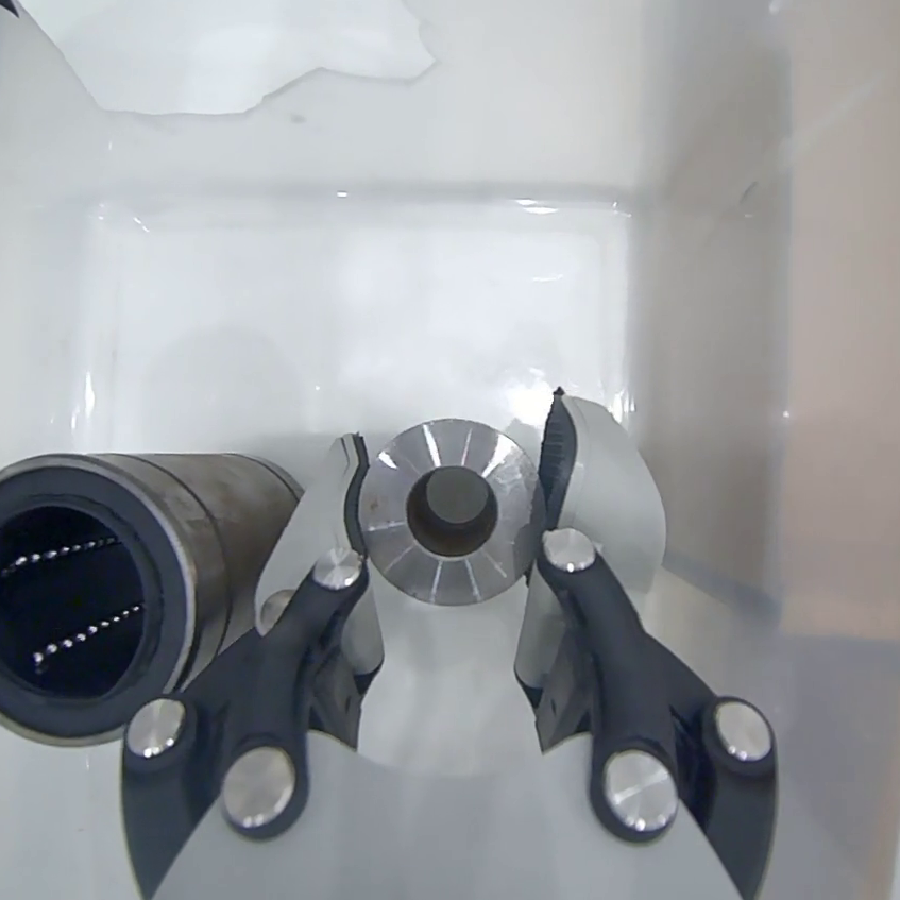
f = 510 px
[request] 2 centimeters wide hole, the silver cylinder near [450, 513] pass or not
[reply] no
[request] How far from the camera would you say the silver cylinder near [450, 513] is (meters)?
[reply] 0.107 meters
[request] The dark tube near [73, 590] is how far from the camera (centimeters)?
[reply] 10.9 centimeters
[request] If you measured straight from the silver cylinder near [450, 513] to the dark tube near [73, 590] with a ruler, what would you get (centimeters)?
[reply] 8.5 centimeters
